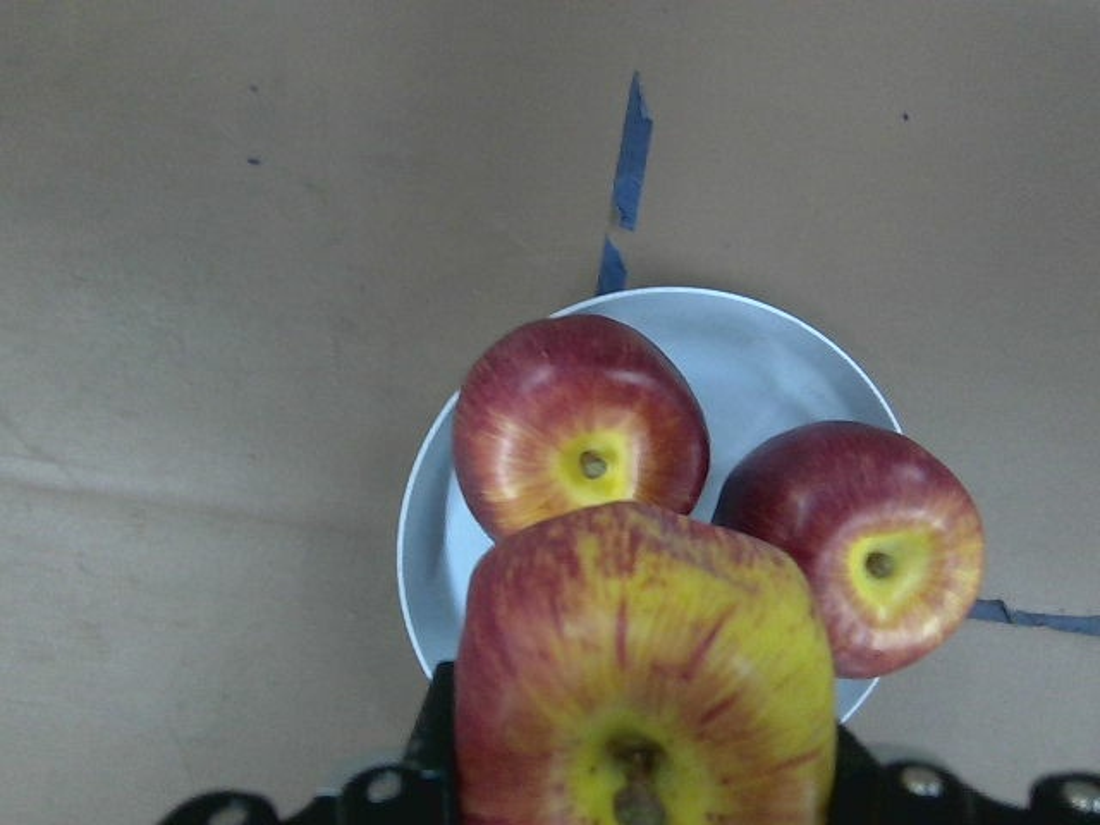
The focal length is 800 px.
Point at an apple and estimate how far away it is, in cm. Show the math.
Position in the image: (643, 666)
Opposite edges: (456, 663), (831, 663)
Size in the image = 831 - 456 = 375 px
Actual size ≈ 5.9 cm
Distance = focal length · actual size / size in the image = 800 · 5.9 / 375 = 12.6 cm
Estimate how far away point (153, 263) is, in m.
0.268
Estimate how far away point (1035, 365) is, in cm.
29.1
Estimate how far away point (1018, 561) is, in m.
0.300
